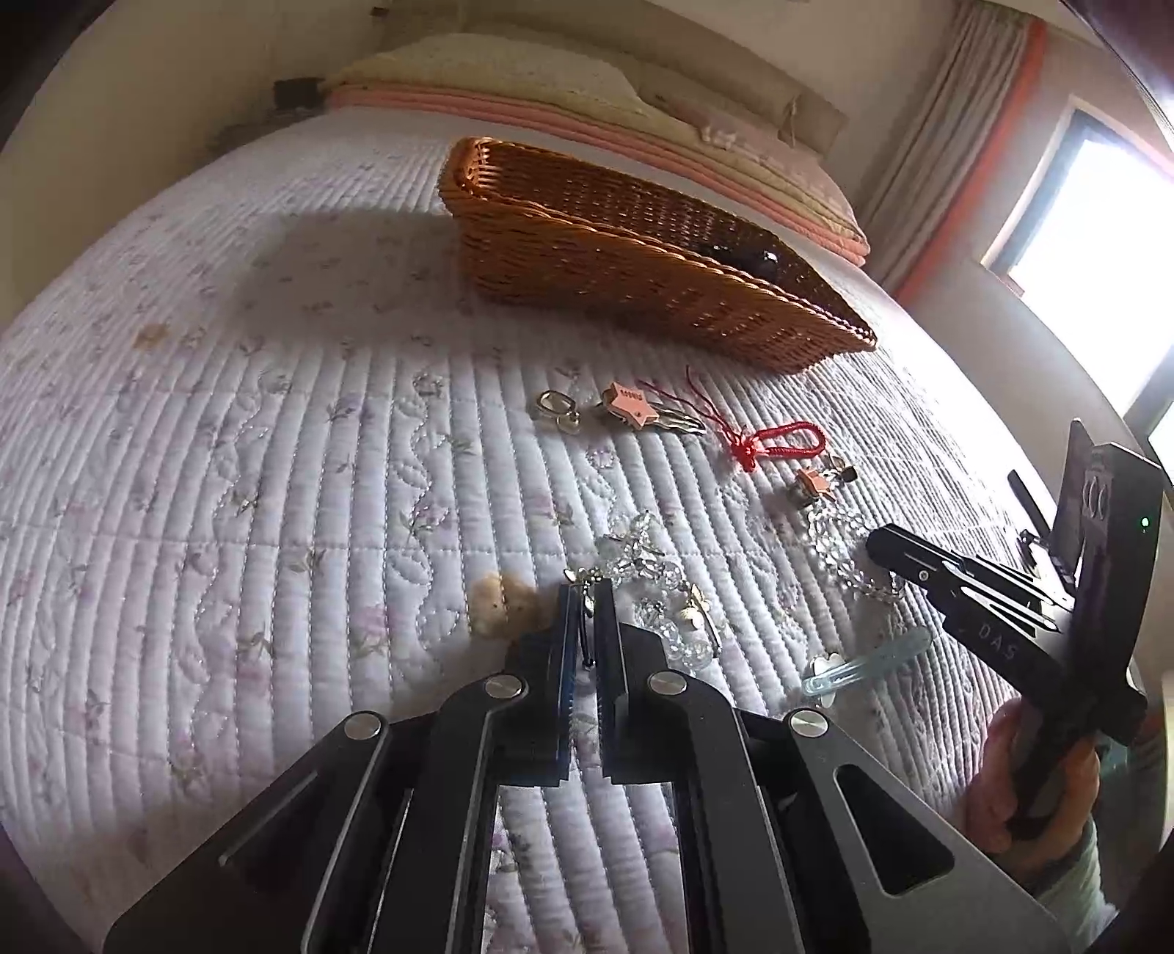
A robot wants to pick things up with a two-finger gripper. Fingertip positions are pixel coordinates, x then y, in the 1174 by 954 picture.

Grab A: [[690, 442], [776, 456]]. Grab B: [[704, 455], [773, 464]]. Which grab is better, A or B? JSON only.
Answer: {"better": "B", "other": "blocked"}

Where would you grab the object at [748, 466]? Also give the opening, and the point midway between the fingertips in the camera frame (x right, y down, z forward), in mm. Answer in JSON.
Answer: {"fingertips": [[715, 454], [760, 458]], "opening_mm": 29, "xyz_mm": [71, -14, 202]}

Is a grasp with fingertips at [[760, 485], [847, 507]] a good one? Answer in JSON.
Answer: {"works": true}

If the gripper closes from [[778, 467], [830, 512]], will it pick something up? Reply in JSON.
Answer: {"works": true}

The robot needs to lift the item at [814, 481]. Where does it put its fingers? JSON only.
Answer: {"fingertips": [[782, 461], [828, 521]]}

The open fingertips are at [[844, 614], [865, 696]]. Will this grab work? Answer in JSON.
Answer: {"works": false, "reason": "misses"}

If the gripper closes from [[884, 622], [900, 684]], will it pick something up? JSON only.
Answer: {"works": true}

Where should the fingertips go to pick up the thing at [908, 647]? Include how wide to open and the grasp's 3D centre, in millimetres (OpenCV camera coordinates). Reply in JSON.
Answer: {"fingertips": [[880, 613], [905, 694]], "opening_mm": 40, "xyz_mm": [133, 73, 153]}

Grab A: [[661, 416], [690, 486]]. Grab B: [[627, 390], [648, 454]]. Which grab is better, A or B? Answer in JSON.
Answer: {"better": "B", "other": "slips"}

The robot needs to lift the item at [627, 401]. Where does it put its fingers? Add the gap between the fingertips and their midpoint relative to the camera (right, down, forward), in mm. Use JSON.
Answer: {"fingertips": [[607, 378], [638, 465]], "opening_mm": 52, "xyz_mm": [15, -28, 188]}

